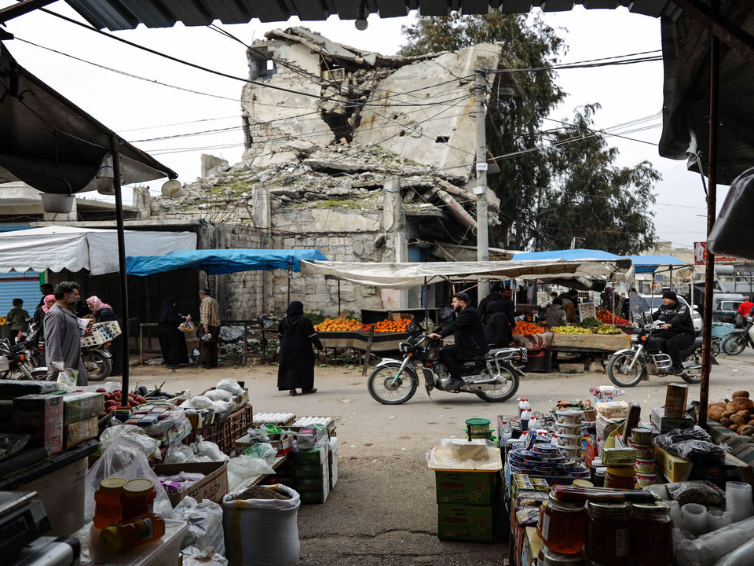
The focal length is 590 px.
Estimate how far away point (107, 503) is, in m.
2.395
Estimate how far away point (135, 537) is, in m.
2.295
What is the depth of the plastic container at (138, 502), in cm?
241.0
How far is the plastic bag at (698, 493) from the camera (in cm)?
303.1
